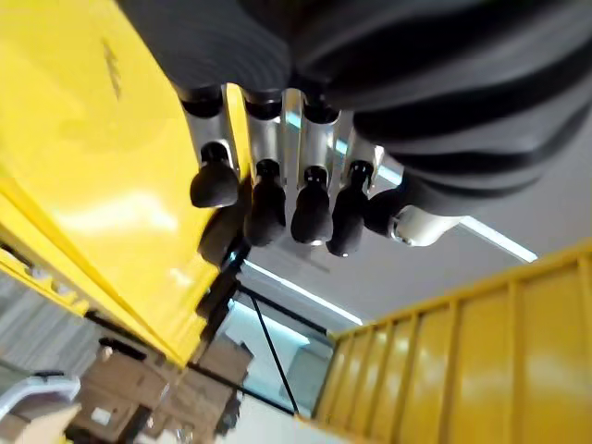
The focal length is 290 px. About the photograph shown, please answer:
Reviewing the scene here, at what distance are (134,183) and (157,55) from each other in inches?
7.24

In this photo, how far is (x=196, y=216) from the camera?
1.348 ft

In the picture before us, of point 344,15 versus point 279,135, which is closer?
point 344,15

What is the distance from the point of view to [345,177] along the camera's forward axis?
0.450ft

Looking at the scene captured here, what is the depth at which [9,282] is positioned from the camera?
1041mm

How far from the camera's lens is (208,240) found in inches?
18.88

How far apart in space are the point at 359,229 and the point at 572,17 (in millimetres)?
99

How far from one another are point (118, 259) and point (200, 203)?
0.199 metres

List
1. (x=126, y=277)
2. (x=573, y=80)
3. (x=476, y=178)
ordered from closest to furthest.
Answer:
(x=573, y=80)
(x=476, y=178)
(x=126, y=277)

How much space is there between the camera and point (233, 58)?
73 mm

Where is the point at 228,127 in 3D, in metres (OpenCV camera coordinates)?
(-0.031, -0.047, 0.122)

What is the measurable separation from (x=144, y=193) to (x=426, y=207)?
0.795 ft

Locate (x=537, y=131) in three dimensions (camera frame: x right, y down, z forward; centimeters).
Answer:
(4.3, -2.0, 5.3)

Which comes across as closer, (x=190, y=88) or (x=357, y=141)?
(x=190, y=88)

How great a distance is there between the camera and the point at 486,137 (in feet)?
0.179

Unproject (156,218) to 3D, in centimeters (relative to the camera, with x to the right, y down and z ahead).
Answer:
(-15.1, -2.1, 30.1)

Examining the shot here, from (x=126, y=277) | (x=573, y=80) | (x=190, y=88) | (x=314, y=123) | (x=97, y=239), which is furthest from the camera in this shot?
(x=126, y=277)

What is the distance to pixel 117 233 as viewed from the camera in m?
0.249

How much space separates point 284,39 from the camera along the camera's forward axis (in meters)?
0.062

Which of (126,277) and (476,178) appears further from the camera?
(126,277)

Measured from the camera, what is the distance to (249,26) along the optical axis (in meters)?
0.062

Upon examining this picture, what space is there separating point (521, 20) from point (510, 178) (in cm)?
3.5

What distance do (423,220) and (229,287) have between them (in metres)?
0.792
